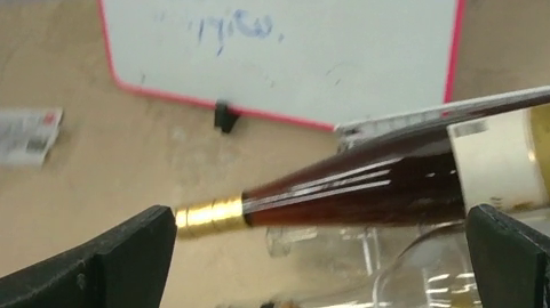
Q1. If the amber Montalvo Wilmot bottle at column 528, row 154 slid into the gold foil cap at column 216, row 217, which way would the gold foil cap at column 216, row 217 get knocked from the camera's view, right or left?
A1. left

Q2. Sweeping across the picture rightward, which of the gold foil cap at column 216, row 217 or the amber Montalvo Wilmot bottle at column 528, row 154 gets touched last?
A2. the amber Montalvo Wilmot bottle

